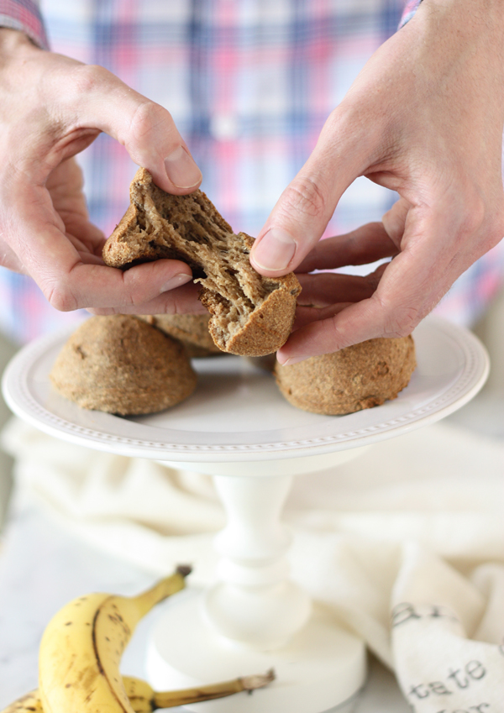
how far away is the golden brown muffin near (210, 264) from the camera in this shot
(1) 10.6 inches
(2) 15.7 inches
(2) 15.7 inches
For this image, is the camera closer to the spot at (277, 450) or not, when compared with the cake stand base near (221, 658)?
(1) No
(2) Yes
(2) Yes
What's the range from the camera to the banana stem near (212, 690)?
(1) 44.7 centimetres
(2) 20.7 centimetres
(1) 44.7 centimetres
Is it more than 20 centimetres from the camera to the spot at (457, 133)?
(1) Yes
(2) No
(1) Yes
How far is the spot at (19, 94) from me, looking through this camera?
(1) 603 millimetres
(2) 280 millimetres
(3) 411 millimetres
(3) 411 millimetres
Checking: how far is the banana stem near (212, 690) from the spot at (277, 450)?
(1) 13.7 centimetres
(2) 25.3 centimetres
(1) 13.7 centimetres
